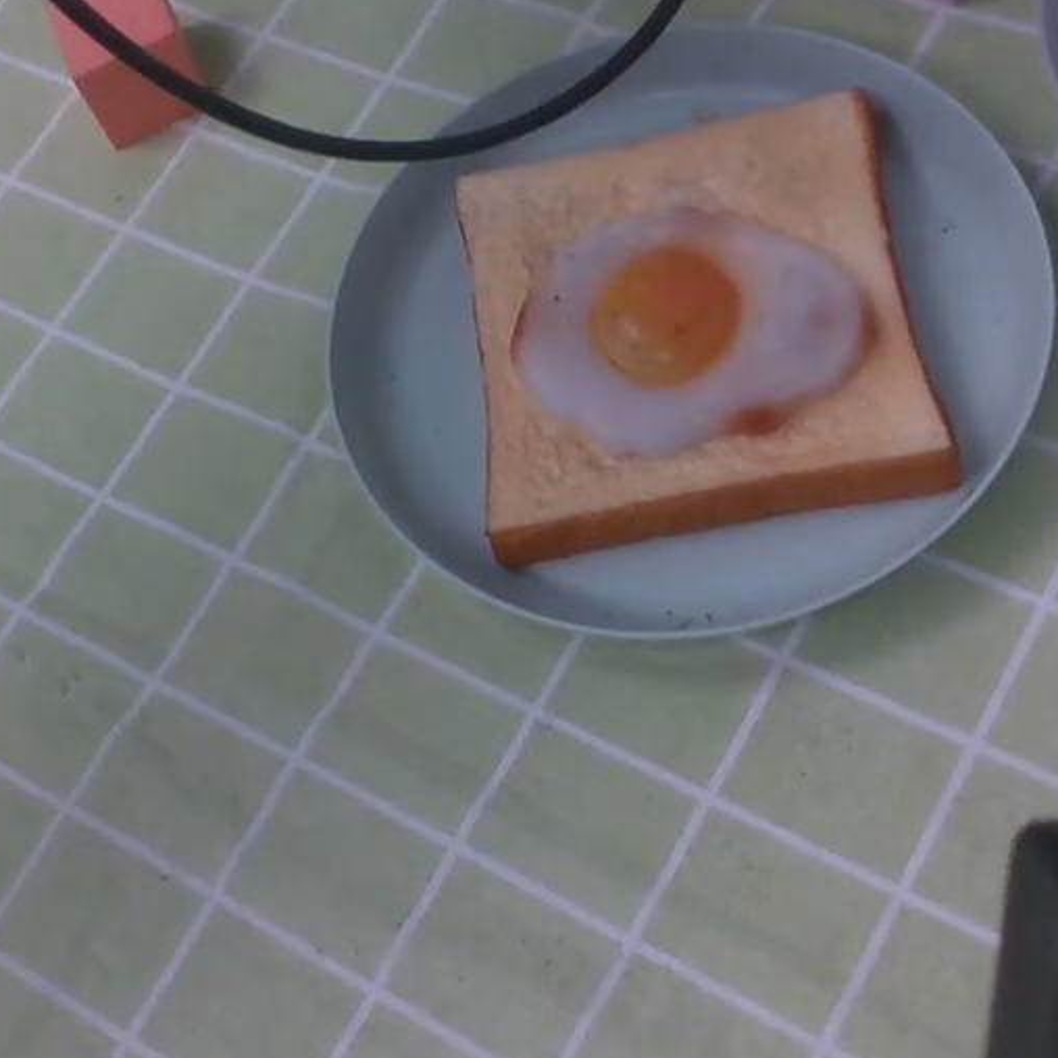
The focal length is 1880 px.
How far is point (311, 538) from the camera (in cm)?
51.1
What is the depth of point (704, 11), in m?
0.560
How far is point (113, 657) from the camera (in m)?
0.510
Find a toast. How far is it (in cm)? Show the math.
Location: (782, 167)
Edges: (481, 365), (901, 290)
Apparent size = √((901 − 481)² + (365 − 290)²) = 427 px
Real size ≈ 10.9 cm
Depth = focal length × real size / apparent size = 1880 × 10.9 / 427 = 48.0 cm
